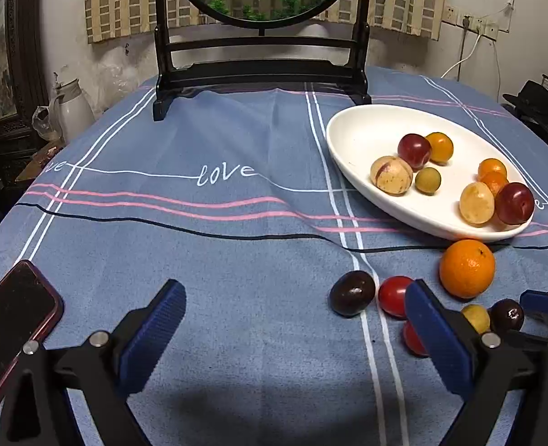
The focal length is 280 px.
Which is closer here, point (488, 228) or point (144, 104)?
point (488, 228)

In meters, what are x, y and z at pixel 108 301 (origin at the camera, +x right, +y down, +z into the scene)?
(-0.121, 0.059, 0.172)

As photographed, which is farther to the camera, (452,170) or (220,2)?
(220,2)

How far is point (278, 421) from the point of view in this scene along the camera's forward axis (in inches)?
4.83

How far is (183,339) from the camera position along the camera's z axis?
15.7cm

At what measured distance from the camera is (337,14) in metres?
0.759

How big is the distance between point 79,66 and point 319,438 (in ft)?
4.957

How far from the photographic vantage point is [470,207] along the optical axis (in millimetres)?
205

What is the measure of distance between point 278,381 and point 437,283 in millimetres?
136

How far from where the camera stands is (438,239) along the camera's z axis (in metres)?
0.210

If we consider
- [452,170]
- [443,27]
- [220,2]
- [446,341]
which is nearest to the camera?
[446,341]

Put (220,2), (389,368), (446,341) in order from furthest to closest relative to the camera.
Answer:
1. (220,2)
2. (389,368)
3. (446,341)

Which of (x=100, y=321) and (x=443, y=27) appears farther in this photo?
(x=443, y=27)

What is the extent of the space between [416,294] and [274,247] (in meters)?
0.125

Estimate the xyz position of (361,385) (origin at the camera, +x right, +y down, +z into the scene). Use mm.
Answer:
(48, 95, 136)

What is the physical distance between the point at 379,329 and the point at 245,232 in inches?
4.92

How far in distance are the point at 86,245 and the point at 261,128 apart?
0.817 ft

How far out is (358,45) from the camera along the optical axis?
385 millimetres

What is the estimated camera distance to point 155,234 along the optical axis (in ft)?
0.712

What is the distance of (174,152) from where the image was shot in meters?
0.306

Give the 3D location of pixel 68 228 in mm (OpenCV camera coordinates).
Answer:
(-200, 10, 216)

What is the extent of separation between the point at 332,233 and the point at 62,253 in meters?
0.241

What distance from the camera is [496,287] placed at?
6.85 inches
